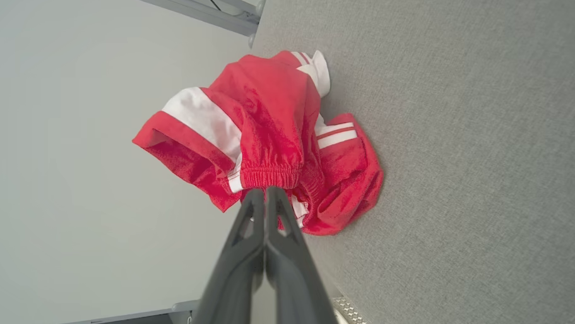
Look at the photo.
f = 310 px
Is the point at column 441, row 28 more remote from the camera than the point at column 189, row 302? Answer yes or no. No.
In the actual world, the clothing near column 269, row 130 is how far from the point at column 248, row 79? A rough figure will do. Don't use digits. Five centimetres.
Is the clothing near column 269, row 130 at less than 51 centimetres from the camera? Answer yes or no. Yes.
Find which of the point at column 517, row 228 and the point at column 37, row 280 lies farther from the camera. The point at column 37, row 280.
